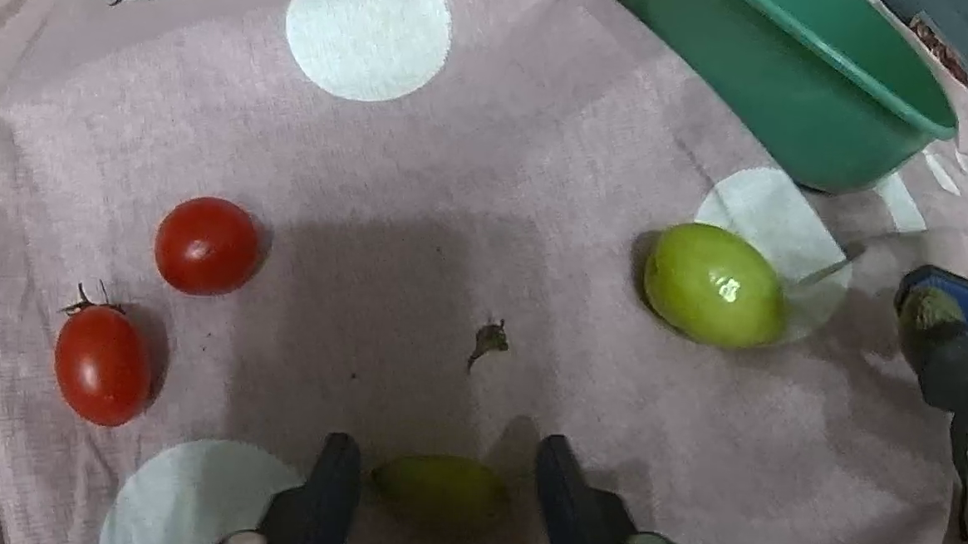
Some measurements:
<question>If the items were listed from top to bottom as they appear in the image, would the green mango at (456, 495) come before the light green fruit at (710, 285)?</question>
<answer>no</answer>
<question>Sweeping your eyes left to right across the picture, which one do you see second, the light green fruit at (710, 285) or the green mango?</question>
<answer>the light green fruit</answer>
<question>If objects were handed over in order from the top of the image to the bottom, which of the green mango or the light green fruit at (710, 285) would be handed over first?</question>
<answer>the light green fruit</answer>
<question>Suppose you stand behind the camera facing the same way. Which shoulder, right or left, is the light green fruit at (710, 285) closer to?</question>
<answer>right</answer>
